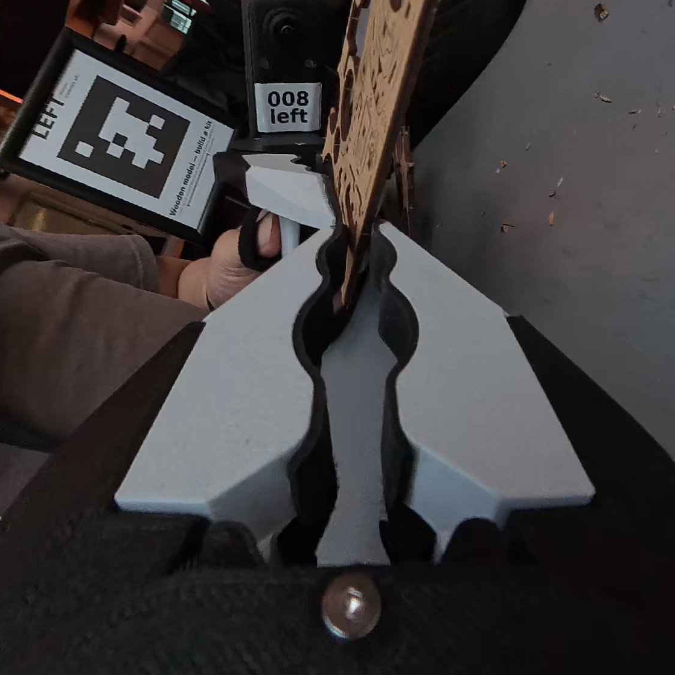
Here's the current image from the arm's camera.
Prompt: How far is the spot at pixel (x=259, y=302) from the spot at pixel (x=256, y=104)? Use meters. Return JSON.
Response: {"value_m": 0.217}

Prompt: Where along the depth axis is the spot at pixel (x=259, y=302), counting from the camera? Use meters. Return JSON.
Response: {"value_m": 0.100}

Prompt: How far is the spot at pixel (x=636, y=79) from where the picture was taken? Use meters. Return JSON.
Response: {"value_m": 0.148}

